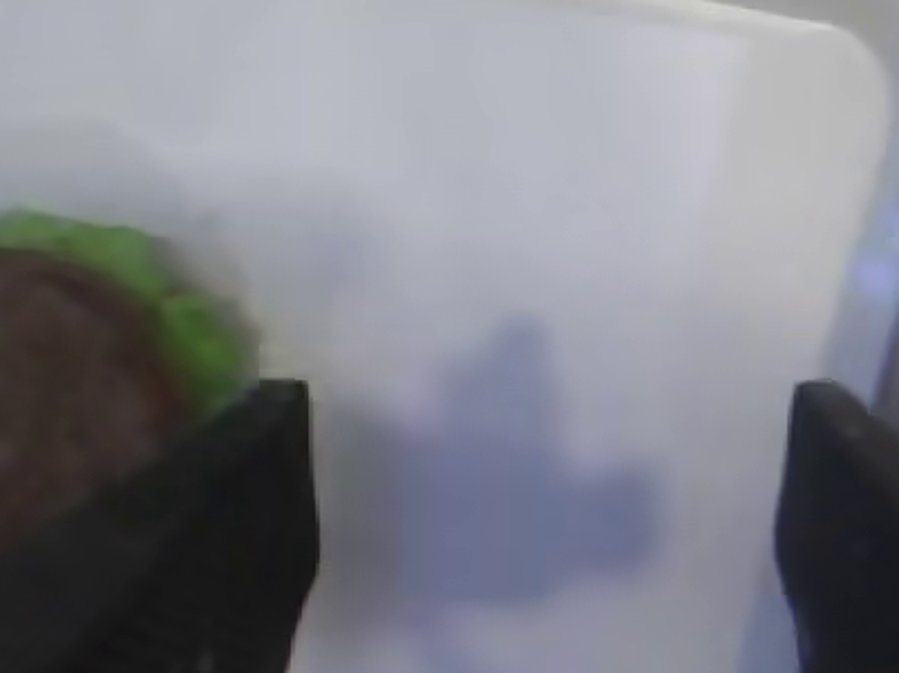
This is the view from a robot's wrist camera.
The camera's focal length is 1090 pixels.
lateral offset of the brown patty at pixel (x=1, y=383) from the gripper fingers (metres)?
Left by 0.114 metres.
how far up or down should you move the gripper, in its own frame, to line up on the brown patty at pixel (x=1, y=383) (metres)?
Down by 0.044 metres.
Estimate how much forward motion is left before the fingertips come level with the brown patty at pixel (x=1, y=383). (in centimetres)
9.9 centimetres.
